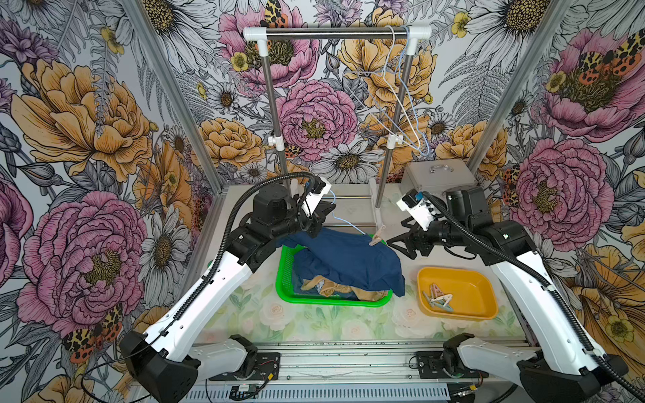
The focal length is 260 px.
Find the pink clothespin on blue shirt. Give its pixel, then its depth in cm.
(436, 291), 88.7 cm
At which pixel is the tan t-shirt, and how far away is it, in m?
(326, 288), 0.804 m
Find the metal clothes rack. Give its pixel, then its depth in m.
(262, 34), 0.590 m
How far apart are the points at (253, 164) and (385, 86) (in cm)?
65.5
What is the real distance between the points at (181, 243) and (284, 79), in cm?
71.8
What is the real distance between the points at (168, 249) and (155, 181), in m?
0.238
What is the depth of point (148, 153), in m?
0.793
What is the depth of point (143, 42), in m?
0.772
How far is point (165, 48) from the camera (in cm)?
81.6
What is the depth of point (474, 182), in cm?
104.4
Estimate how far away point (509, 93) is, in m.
0.908
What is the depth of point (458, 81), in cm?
90.5
